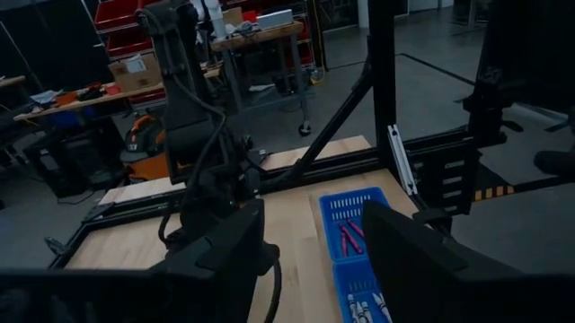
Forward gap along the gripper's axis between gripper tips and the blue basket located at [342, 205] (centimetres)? 38.9 centimetres.
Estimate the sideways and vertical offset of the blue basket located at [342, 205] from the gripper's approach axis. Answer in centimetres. Aligning the claw with the blue basket located at [342, 205] in the end effector's frame takes 8.8 centimetres right and 20.4 centimetres down.
